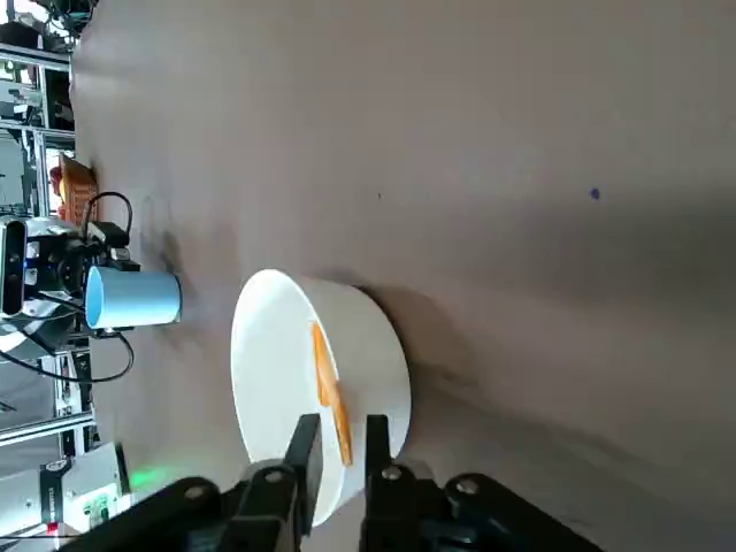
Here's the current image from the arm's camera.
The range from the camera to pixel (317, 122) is twenty-five centimetres.
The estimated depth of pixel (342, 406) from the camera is sixteen centimetres.
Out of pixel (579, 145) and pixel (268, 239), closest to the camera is pixel (579, 145).
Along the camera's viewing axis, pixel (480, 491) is ten centimetres out.
